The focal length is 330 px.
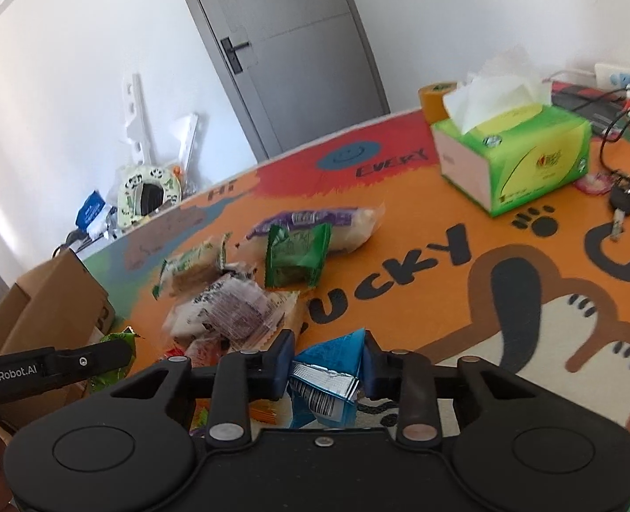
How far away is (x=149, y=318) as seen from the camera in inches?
12.28

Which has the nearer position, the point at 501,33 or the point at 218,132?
the point at 501,33

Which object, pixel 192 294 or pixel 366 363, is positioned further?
pixel 192 294

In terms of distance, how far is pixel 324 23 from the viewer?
1540 millimetres

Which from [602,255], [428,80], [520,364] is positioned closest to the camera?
[520,364]

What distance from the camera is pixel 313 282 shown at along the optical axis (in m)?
0.250

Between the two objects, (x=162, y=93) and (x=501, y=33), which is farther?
(x=162, y=93)

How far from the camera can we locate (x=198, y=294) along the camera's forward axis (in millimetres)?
258

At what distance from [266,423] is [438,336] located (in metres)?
0.112

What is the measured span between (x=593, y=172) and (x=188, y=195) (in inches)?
72.04

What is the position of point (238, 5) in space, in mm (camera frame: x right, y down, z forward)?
(-432, -1388, 1404)

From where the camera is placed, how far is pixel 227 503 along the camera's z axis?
39mm

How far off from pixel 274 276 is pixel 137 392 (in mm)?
192

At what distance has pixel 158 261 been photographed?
0.410 m

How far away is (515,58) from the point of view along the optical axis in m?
0.226

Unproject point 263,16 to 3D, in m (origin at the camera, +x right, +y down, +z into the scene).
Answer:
(-0.293, -1.327, 1.469)

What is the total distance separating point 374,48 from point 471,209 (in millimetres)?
1743

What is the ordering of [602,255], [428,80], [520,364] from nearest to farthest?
[520,364] < [602,255] < [428,80]

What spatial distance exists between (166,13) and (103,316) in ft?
6.076

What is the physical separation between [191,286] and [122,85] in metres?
1.906

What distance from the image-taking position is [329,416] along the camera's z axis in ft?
0.355

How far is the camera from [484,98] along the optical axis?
9.24 inches

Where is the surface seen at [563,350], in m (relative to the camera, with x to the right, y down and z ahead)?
(0.138, 0.052, 0.140)
